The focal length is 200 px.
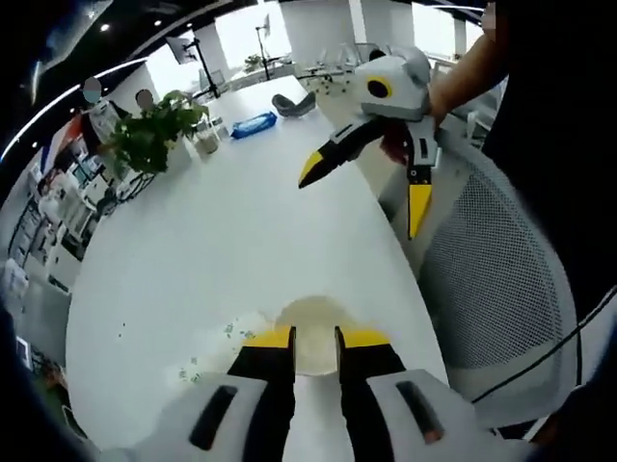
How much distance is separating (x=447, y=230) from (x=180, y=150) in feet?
2.721

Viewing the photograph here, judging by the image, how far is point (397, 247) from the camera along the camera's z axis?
310mm

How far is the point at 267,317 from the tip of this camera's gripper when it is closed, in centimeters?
18.0

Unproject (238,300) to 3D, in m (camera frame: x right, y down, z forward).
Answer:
(-0.119, 0.111, 0.295)

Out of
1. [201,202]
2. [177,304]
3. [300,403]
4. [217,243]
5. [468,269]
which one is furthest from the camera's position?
[201,202]

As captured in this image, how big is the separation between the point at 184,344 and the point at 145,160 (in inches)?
23.57

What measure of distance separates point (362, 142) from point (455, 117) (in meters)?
1.879

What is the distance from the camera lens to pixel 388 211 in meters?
0.372

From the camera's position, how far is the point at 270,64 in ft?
7.703

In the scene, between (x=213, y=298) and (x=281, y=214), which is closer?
(x=213, y=298)

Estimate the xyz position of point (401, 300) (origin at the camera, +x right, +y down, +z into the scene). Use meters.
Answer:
(0.125, 0.100, 0.259)

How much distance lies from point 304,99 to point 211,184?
0.440 m

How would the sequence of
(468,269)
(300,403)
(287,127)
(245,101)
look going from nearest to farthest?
1. (300,403)
2. (468,269)
3. (287,127)
4. (245,101)

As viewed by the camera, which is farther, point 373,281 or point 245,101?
point 245,101

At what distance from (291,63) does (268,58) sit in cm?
45.1

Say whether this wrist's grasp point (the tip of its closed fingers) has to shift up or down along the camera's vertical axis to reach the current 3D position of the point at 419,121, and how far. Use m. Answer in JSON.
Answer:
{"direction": "up", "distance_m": 0.170}

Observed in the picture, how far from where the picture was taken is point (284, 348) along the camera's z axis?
0.267 ft

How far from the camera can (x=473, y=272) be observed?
9.15 inches

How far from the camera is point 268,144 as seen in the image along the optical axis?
58.6 centimetres

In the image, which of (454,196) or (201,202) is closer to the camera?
(454,196)

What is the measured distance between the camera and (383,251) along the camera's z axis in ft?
1.020

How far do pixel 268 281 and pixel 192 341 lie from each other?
0.567ft

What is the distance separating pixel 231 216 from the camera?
41.4 cm

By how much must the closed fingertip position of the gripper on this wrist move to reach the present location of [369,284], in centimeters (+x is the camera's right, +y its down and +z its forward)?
(8.4, 2.8, 15.8)

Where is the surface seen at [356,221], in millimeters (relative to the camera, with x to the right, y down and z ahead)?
(75, -16, 355)

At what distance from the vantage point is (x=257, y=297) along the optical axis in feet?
0.968

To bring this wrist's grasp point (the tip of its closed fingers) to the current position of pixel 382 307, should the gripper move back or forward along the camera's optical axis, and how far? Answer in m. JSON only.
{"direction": "forward", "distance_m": 0.134}
